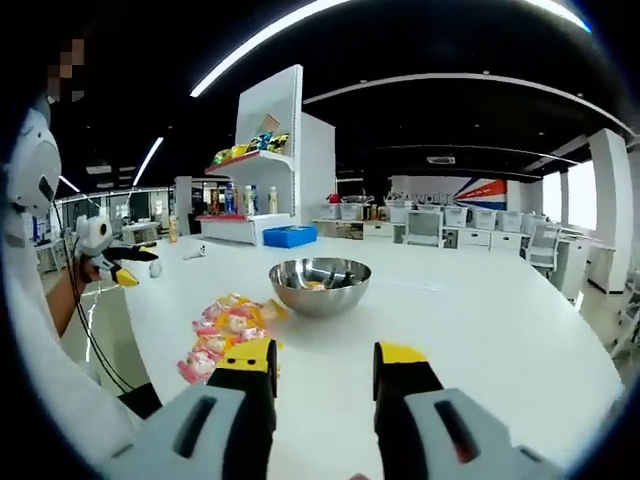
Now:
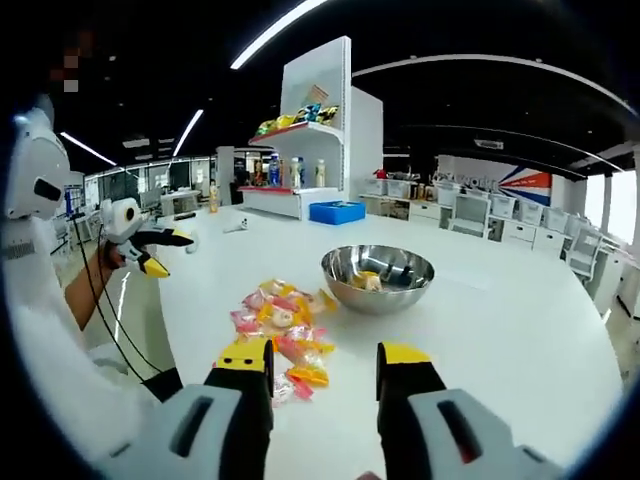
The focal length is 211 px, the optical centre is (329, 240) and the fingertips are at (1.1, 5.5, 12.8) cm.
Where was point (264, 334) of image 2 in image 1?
[221, 336]
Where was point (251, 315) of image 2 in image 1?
[209, 322]
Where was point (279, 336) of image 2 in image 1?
[235, 338]
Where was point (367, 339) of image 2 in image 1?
[316, 339]
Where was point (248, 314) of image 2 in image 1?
[207, 321]
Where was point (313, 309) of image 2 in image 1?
[265, 315]
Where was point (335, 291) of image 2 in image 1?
[283, 298]
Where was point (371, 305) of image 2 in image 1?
[316, 306]
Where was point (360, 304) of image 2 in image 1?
[306, 306]
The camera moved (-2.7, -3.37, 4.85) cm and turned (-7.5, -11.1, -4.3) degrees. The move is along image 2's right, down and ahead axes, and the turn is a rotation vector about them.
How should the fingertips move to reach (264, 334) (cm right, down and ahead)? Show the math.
Same point in image 1: (221, 336)
Lens distortion: too large to triangulate
Estimated depth: about 28.1 cm
Right of the camera: about -9.7 cm
Down from the camera: about 13.9 cm
From the fingertips = (right, down, depth) - fingertips = (-9.7, 13.9, 28.1) - (1.1, 5.5, 12.8) = (-10.8, 8.4, 15.3) cm
Between the fingers? no
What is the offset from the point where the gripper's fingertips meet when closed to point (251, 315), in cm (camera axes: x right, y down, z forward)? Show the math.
Same point in image 1: (209, 322)
Lens distortion: too large to triangulate
Estimated depth: about 31.3 cm
Right of the camera: about -12.8 cm
Down from the camera: about 12.2 cm
From the fingertips = (right, down, depth) - fingertips = (-12.8, 12.2, 31.3) - (1.1, 5.5, 12.8) = (-13.9, 6.7, 18.5) cm
Between the fingers? no
